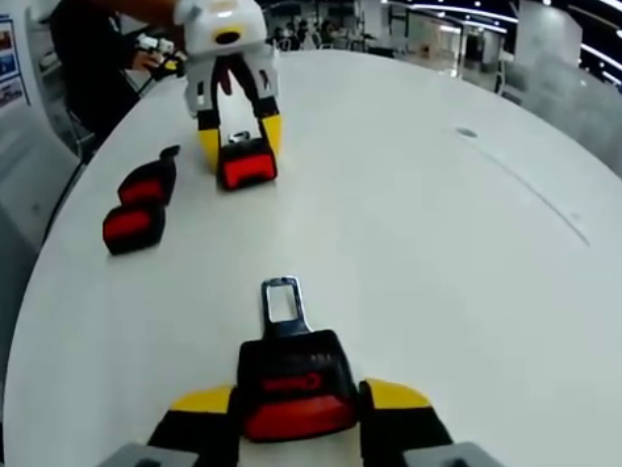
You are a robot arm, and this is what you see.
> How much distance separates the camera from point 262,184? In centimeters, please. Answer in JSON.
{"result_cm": 25.4}
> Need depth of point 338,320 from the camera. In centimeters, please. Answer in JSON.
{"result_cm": 15.0}
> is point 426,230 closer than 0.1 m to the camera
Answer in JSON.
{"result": false}
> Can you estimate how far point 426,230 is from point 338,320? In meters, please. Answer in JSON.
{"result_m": 0.105}
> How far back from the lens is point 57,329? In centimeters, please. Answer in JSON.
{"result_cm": 13.6}
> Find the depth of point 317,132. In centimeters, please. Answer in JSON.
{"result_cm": 34.7}
